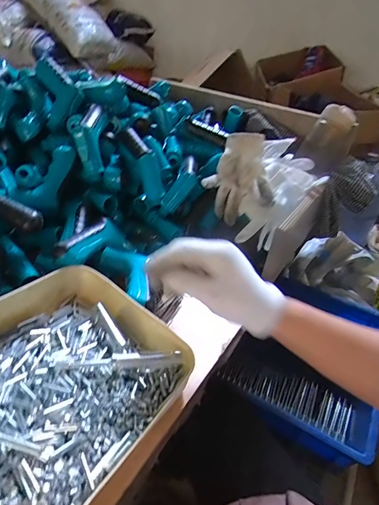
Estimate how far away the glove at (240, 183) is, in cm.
58.6
